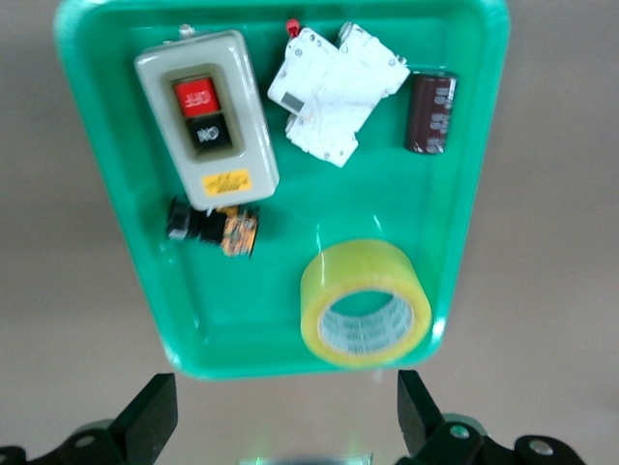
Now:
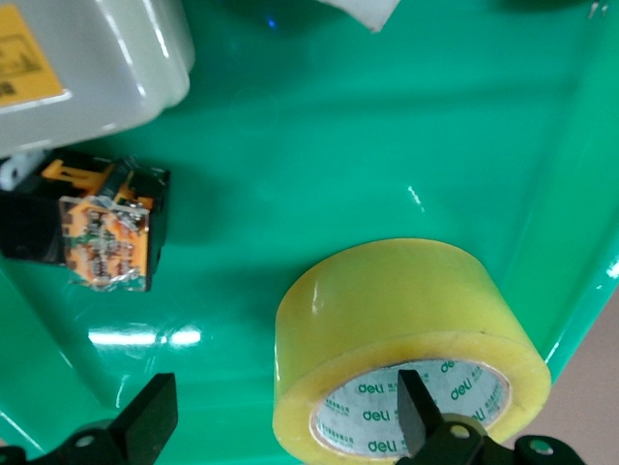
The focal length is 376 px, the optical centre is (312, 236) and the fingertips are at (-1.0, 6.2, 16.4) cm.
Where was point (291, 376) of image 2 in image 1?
[310, 297]
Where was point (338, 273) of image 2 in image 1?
[332, 254]
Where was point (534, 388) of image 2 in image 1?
[422, 309]
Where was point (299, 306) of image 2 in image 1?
[314, 269]
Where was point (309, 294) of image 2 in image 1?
[319, 263]
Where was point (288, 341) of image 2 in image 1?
[309, 285]
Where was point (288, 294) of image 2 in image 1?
[308, 265]
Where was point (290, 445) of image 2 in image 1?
[308, 337]
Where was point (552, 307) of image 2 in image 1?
[436, 274]
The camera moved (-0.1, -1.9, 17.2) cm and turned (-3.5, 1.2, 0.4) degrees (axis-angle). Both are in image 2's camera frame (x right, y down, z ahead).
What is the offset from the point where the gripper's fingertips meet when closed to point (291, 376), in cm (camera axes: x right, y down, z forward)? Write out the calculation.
Same point in image 1: (310, 297)
Lens distortion: small
Corrected for the turn = (310, 297) rotated by (3.5, -1.2, -0.4) degrees = (303, 274)
Shift in y = 274 - 376 = -102 px
Pixels from centre = 274 - 236 = 38 px
Depth = (focal length * move down - pixels from centre * move ahead) / shift = (376 * (-1.9) - 38 * 17.2) / (-102) = (-714.4 - 653.6) / (-102) = -1368 / (-102) = 13.4 cm
Right of the camera = (x - centre x) * depth / focal length = (291 - 312) * 13.4 / 376 = -0.7 cm
Down from the camera = (y - centre y) * depth / focal length = (376 - 236) * 13.4 / 376 = 5.0 cm
Offset = (right, down, depth) - fingertips = (-0.7, 5.0, 13.4) - (-1.0, 6.2, 16.4) = (0.3, -1.2, -3.0) cm
Between the fingers? maybe
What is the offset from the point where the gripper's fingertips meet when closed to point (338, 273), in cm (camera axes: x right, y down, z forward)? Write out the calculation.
Same point in image 1: (332, 254)
Lens distortion: small
Corrected for the turn = (332, 254) rotated by (3.5, -1.2, -0.4) degrees = (324, 231)
Shift in y = 231 - 273 = -42 px
Pixels from centre = 231 - 236 = -5 px
Depth = (focal length * move down - pixels from centre * move ahead) / shift = (376 * (-1.9) - (-5) * 17.2) / (-42) = (-714.4 - (-86)) / (-42) = -628.4 / (-42) = 15.0 cm
Right of the camera = (x - centre x) * depth / focal length = (338 - 312) * 15.0 / 376 = 1.0 cm
Down from the camera = (y - centre y) * depth / focal length = (273 - 236) * 15.0 / 376 = 1.5 cm
Offset = (right, down, depth) - fingertips = (1.0, 1.5, 15.0) - (-1.0, 6.2, 16.4) = (2.0, -4.7, -1.4) cm
Between the fingers? no
